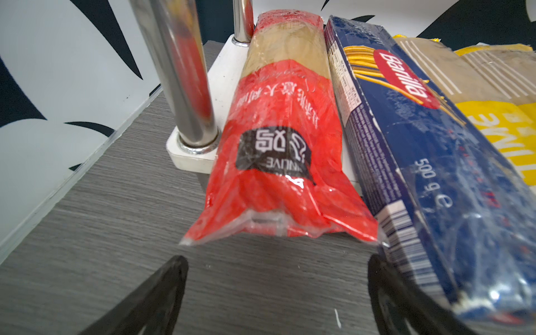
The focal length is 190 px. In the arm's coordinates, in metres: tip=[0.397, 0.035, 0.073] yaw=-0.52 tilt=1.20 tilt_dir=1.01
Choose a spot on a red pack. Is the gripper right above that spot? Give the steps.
Red pack: pixel (280, 190)
Where the gripper would land: (263, 291)
Offset right in the picture ~ -0.002 m
Offset up in the picture ~ 0.017 m
Picture right, in the arm's axes = (cos(yaw), sin(yaw)) = (cos(-0.52), sin(-0.52)) = (0.868, -0.497)
Picture up, in the arm's axes = (-sin(yaw), cos(yaw)) = (0.497, 0.868)
Move = offset right * picture right + offset up * picture up = -0.002 * (0.868, -0.497) + 0.017 * (0.497, 0.868) = (0.007, 0.016) m
Goal = tip + move = (0.397, 0.035) + (0.007, 0.016) = (0.404, 0.051) m
Length of the move = sqrt(0.007**2 + 0.016**2) = 0.017 m
Lined up (within 0.02 m)? 0.017 < 0.02, so yes
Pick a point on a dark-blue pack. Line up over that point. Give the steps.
Dark-blue pack: pixel (451, 203)
Where the gripper would land: (263, 291)
Offset right in the picture ~ 0.066 m
Offset up in the picture ~ 0.012 m
Picture right, in the arm's axes = (cos(yaw), sin(yaw)) = (cos(-0.52), sin(-0.52)) = (0.868, -0.497)
Picture up, in the arm's axes = (-sin(yaw), cos(yaw)) = (0.497, 0.868)
Move = offset right * picture right + offset up * picture up = 0.066 * (0.868, -0.497) + 0.012 * (0.497, 0.868) = (0.063, -0.022) m
Goal = tip + move = (0.397, 0.035) + (0.063, -0.022) = (0.460, 0.013) m
Length of the move = sqrt(0.063**2 + (-0.022)**2) = 0.067 m
Lined up already (within 0.02 m)? 0.067 >= 0.02, so no
